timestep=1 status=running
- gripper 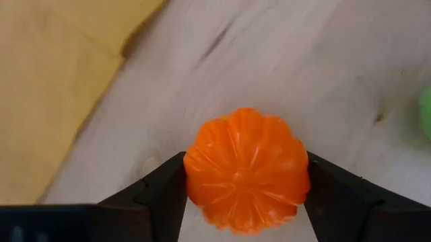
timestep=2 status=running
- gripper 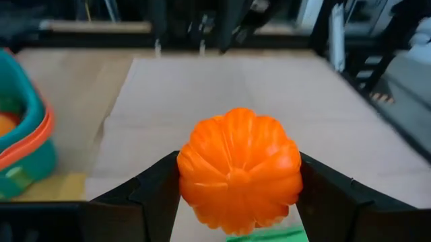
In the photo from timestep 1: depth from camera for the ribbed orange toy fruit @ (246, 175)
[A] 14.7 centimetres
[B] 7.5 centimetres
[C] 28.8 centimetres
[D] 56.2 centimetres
[B]
